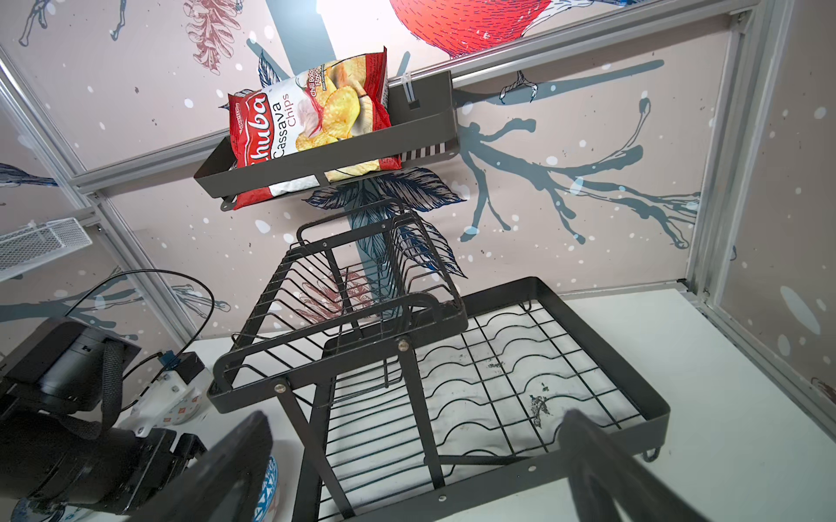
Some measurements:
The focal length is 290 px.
| the dish rack at (387, 354) horizontal side vs hand | left |
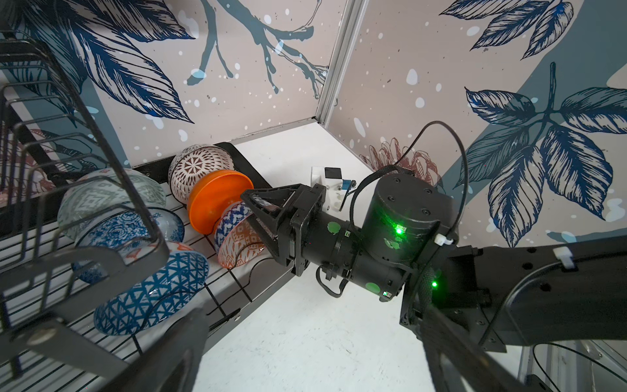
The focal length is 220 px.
| the orange bowl at (218, 189) horizontal side vs hand | left |
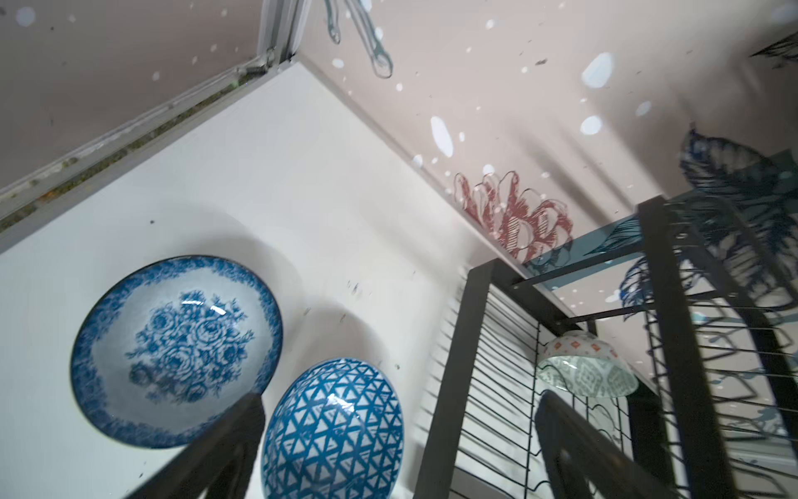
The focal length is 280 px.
| the glossy blue-and-white patterned ceramic bowl at (178, 344) horizontal side vs hand | left |
